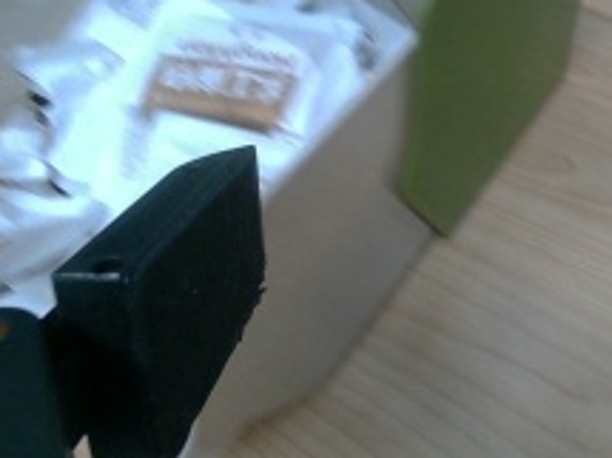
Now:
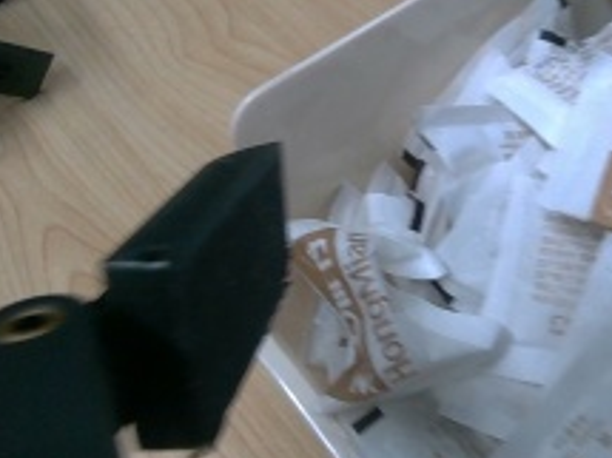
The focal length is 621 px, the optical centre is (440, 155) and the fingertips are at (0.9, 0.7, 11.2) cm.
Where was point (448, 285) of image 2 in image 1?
[60, 182]
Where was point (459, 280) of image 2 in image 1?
[68, 176]
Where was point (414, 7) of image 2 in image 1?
out of view
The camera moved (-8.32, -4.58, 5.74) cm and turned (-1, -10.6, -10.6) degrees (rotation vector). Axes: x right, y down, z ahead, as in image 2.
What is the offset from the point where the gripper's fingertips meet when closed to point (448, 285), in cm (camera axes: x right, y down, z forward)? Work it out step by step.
In image 1: (60, 182)
Lens distortion: small
Corrected for the turn = (60, 182) rotated by (1, 10.6, 10.6) degrees = (205, 115)
Parallax in x = 205 - 448 = -243 px
Pixels from centre = 205 - 440 = -235 px
Depth = (focal length * move right - pixels from centre * move ahead) / parallax = (621 * (-8.32) - (-235) * 5.74) / (-243) = (-5166.72 - (-1348.9)) / (-243) = -3817.82 / (-243) = 15.7 cm
Right of the camera = (x - centre x) * depth / focal length = (448 - 440) * 15.7 / 621 = 0.2 cm
Down from the camera = (y - centre y) * depth / focal length = (285 - 155) * 15.7 / 621 = 3.3 cm
From the fingertips = (right, down, depth) - fingertips = (0.2, 3.3, 15.7) - (0.9, 0.7, 11.2) = (-0.7, 2.6, 4.5) cm
Is that point where the fingertips would close? no
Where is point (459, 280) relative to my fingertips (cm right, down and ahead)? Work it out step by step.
In image 1: (68, 176)
Lens distortion: small
Corrected for the turn = (68, 176) rotated by (1, 10.6, 10.6) degrees = (212, 111)
Parallax in x = 212 - 459 = -247 px
Pixels from centre = 212 - 440 = -228 px
Depth = (focal length * move right - pixels from centre * move ahead) / parallax = (621 * (-8.32) - (-228) * 5.74) / (-247) = (-5166.72 - (-1308.72)) / (-247) = -3858 / (-247) = 15.6 cm
Right of the camera = (x - centre x) * depth / focal length = (459 - 440) * 15.6 / 621 = 0.5 cm
Down from the camera = (y - centre y) * depth / focal length = (280 - 155) * 15.6 / 621 = 3.1 cm
From the fingertips = (right, down, depth) - fingertips = (0.5, 3.1, 15.6) - (0.9, 0.7, 11.2) = (-0.4, 2.4, 4.4) cm
Is that point where the fingertips would close? no
